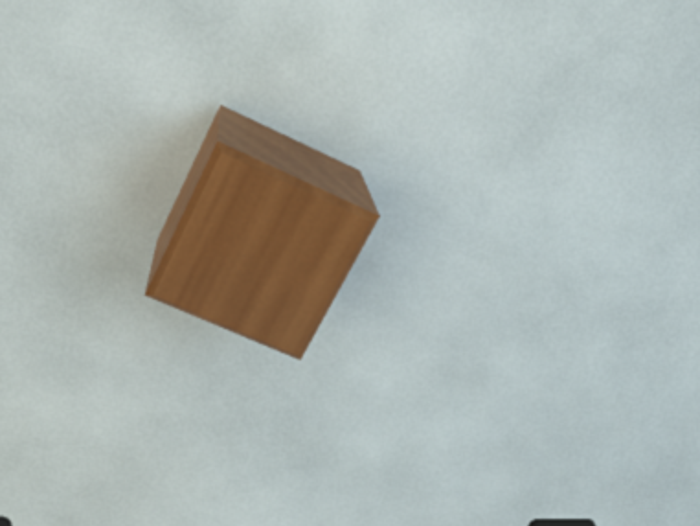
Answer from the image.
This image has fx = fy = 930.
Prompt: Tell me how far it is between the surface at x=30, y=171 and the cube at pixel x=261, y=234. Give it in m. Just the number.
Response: 0.062

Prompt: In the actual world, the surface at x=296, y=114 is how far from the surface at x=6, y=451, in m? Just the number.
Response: 0.113

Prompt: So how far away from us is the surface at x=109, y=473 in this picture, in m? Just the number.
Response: 0.238

